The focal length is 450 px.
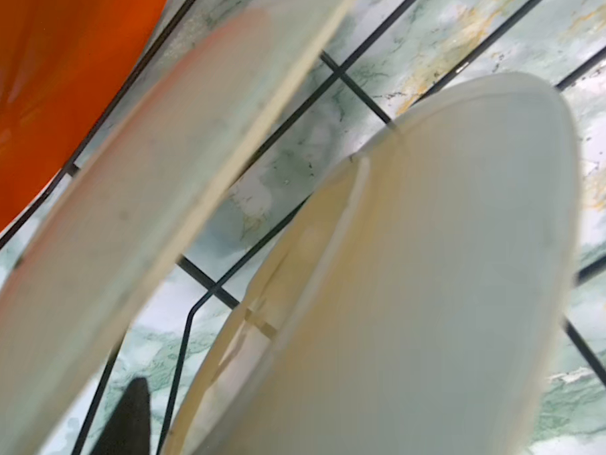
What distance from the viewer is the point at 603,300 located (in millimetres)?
237

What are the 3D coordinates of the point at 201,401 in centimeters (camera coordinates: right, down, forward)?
(-3.9, 5.9, 17.5)

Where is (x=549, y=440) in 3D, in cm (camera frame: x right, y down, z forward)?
(12.1, 9.8, 28.4)

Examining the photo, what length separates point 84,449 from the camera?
29.1cm

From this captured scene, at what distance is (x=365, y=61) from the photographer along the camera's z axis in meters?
0.174

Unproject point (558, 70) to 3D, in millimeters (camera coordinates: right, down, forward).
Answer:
(92, -56, 181)

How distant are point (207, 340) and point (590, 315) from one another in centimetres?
17.7

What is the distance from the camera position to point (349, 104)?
0.183 meters

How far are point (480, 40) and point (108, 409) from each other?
267mm

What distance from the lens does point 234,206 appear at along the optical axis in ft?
0.672

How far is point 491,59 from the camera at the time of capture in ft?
0.580

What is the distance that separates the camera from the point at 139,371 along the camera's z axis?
0.258 meters

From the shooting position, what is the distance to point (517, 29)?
17.2 cm

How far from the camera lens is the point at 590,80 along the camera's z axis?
184 mm
